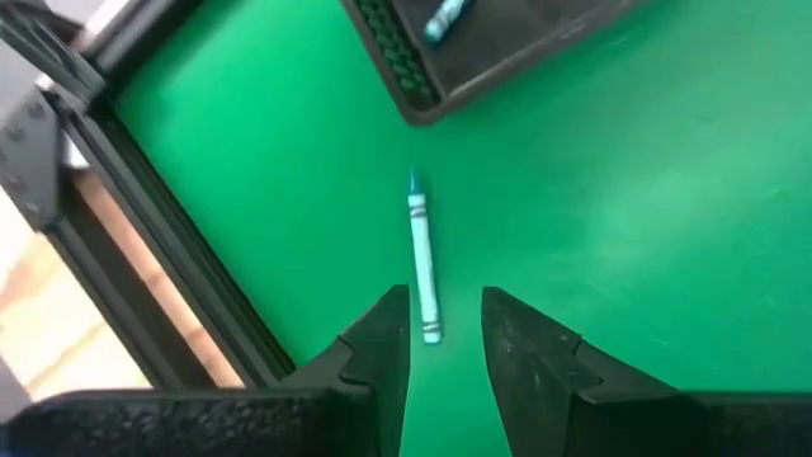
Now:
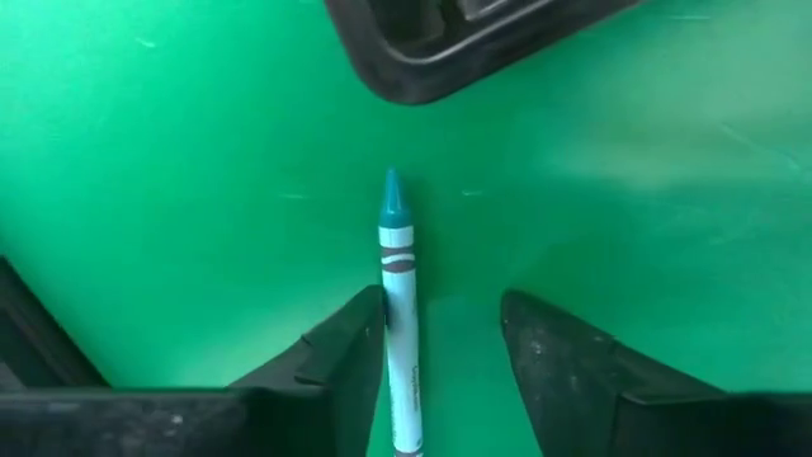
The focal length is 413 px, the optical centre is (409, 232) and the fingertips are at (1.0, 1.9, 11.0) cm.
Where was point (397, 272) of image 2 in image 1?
[418, 217]
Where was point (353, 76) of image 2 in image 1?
[393, 110]
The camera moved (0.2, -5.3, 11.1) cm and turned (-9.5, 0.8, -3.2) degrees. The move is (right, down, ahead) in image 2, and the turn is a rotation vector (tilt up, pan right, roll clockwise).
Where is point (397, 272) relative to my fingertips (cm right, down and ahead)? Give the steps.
Match in image 1: (418, 217)
Lens distortion: small
Corrected for the turn = (418, 217) rotated by (9.5, -0.8, 3.2) degrees = (415, 148)
Shift in y = 148 - 272 = -124 px
Pixels from centre = 148 - 232 = -84 px
Depth = (focal length * move down - pixels from centre * move ahead) / shift = (413 * (-5.3) - (-84) * 11.1) / (-124) = (-2188.9 - (-932.4)) / (-124) = -1256.5 / (-124) = 10.1 cm
Right of the camera = (x - centre x) * depth / focal length = (397 - 409) * 10.1 / 413 = -0.3 cm
Down from the camera = (y - centre y) * depth / focal length = (272 - 232) * 10.1 / 413 = 1.0 cm
From the fingertips = (right, down, depth) - fingertips = (-0.3, 1.0, 10.1) - (1.0, 1.9, 11.0) = (-1.3, -0.9, -0.9) cm
Is that point where the fingertips would close? maybe
